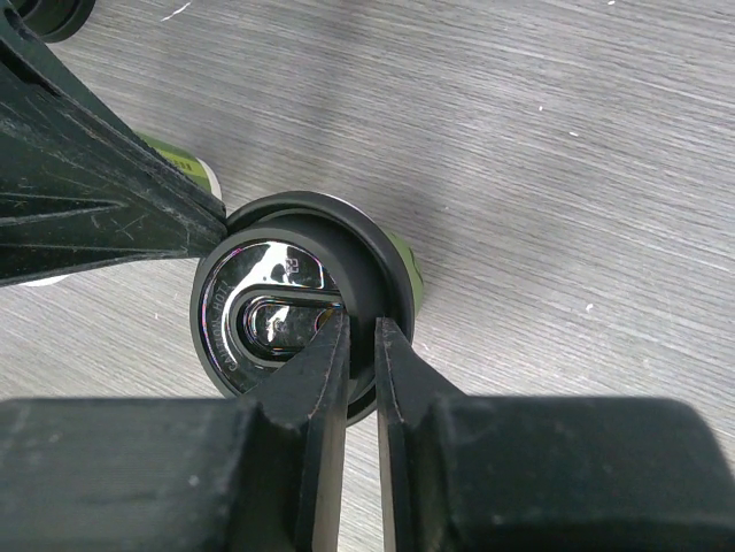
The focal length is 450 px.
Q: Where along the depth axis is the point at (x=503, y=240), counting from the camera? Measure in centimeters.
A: It's 24.7 centimeters away.
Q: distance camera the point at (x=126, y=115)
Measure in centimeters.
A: I'd say 30.7 centimeters.
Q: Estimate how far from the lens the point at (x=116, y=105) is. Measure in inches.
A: I'd estimate 12.1 inches.
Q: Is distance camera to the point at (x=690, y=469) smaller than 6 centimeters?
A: Yes
